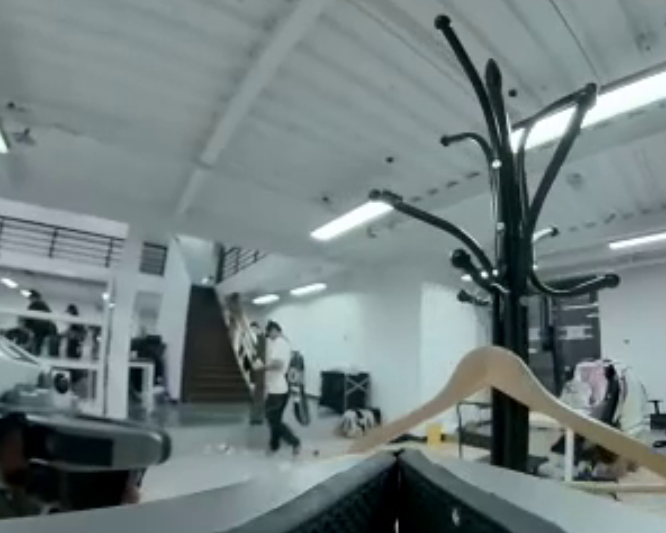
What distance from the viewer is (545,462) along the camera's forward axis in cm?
267.8

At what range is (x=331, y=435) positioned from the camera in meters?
4.75

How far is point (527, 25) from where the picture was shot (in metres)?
1.38

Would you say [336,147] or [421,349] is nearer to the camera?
[336,147]

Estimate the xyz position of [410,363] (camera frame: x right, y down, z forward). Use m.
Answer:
(1.083, 1.379, 4.608)

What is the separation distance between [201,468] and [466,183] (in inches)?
152.37

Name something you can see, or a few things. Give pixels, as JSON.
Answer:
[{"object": "hanger", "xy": [511, 381]}]

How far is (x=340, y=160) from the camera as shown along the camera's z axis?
114.89 inches

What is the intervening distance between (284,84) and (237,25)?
1.606 feet

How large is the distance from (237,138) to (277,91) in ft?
2.27

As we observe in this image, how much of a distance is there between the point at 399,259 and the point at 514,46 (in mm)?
3690

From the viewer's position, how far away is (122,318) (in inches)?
142.38

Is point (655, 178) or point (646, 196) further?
point (646, 196)

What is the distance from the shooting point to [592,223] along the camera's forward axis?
3.53 meters

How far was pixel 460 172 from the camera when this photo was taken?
9.435 feet

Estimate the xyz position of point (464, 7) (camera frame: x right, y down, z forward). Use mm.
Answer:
(594, -1298, 1383)

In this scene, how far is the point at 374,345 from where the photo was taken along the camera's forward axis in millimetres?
5170
